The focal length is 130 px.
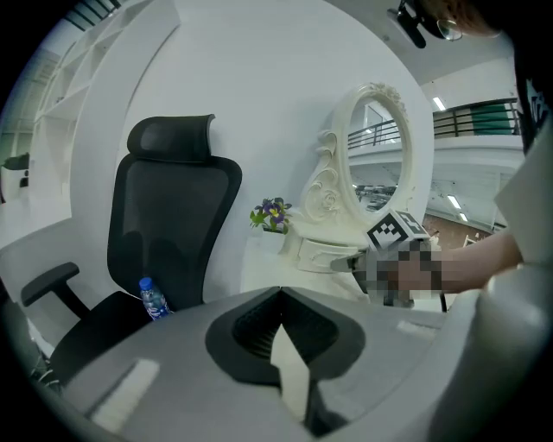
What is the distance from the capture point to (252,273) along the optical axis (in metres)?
0.269

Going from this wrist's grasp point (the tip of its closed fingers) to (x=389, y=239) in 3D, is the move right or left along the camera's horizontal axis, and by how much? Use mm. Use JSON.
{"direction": "right", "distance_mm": 159}

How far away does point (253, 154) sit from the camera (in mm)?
441

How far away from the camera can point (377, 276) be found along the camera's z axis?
16.8 cm

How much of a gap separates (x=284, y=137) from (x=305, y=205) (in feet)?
0.901

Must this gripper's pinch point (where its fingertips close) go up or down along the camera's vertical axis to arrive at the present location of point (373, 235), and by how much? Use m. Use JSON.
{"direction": "up", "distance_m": 0.032}

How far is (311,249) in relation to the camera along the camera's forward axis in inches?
13.30

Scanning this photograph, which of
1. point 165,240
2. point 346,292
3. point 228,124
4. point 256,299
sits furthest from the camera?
point 228,124

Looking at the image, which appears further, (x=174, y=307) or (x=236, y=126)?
(x=236, y=126)

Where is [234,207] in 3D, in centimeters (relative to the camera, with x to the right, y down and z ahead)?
(-16.2, -5.5, 47.0)

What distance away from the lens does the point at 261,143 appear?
17.19 inches

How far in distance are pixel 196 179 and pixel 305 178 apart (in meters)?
0.377

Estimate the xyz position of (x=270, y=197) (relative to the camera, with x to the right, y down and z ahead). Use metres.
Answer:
(-0.027, -0.095, 0.484)

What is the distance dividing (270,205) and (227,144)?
304 mm

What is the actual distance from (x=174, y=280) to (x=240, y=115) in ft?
2.010

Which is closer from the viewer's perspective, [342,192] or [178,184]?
[178,184]

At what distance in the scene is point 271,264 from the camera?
32.0cm

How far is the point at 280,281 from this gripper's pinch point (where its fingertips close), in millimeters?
169

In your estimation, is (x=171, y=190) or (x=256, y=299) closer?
(x=256, y=299)

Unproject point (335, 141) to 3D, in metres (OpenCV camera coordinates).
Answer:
(0.193, -0.273, 0.376)

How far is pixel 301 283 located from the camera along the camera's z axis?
27.1 centimetres

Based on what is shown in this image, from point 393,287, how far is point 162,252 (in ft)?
1.803

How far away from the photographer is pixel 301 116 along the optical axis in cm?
42.9

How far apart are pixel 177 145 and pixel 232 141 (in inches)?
7.60

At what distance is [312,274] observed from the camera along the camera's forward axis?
1.038 feet

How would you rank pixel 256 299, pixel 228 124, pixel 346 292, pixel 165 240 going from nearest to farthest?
pixel 256 299
pixel 346 292
pixel 165 240
pixel 228 124

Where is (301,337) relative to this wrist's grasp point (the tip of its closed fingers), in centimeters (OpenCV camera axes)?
(0.9, 3.0, -3.5)
